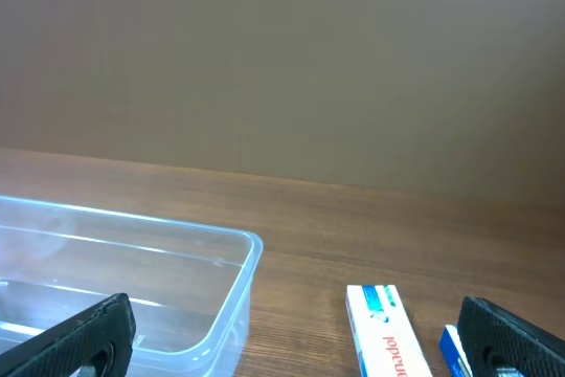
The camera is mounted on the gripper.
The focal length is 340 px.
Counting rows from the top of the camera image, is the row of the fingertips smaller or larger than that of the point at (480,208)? The row number is larger for the fingertips.
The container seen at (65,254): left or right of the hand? Left!
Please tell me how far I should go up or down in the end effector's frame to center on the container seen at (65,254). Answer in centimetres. The gripper should go 12.5 cm down.
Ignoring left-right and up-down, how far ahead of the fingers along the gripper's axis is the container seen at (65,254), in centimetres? That'd be 19.7 cm.
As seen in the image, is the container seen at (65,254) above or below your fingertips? In the image, the container seen at (65,254) is above the fingertips.
